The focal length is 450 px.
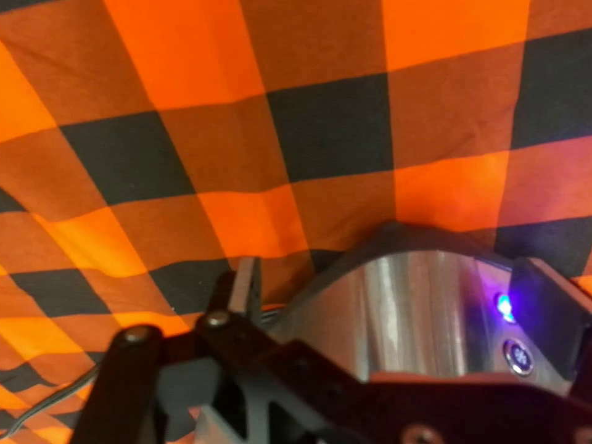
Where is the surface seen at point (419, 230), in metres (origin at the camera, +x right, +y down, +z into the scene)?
(0.049, 0.003, 0.179)

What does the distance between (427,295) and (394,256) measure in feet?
0.058

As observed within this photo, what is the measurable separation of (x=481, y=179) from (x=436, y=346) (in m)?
0.064

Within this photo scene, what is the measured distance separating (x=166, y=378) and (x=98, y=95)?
0.102 m

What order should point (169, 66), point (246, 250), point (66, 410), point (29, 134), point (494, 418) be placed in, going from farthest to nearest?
point (66, 410) → point (246, 250) → point (29, 134) → point (169, 66) → point (494, 418)

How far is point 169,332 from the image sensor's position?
262 millimetres

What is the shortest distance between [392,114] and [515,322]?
83mm

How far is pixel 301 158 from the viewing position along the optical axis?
0.168 m

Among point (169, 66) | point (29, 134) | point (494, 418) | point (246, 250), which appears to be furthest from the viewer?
point (246, 250)

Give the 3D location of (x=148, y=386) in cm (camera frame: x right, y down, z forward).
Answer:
(-3.0, 3.3, 9.2)

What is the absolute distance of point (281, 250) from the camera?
0.668 ft

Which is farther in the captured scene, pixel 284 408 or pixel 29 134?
pixel 29 134

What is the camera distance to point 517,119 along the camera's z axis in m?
0.150

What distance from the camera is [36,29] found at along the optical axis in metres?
0.142

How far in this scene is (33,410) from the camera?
351 mm

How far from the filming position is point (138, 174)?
18.0cm

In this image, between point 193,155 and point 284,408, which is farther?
point 193,155

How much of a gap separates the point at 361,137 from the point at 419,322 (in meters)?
0.068

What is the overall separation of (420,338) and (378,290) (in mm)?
22

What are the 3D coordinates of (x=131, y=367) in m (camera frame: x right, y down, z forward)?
(-0.035, 0.031, 0.097)

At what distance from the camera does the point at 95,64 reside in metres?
0.148

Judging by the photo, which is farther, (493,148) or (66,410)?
(66,410)

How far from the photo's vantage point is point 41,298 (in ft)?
0.811
